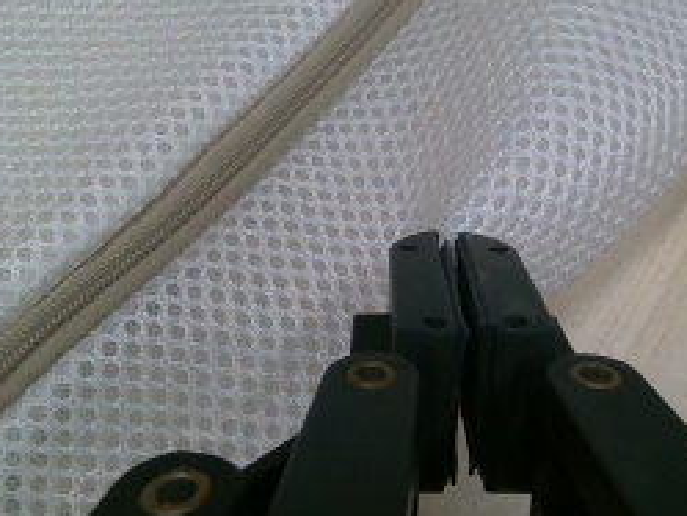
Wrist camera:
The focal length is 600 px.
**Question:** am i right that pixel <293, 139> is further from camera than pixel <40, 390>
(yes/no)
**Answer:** Yes

